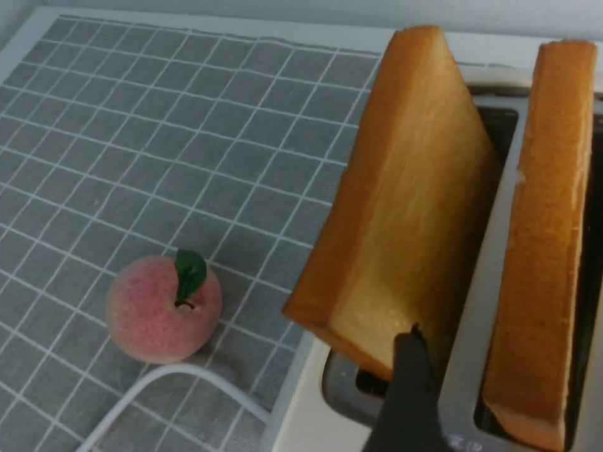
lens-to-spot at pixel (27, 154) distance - 26 inches
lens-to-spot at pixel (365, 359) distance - 7 inches
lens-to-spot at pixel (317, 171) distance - 19 inches
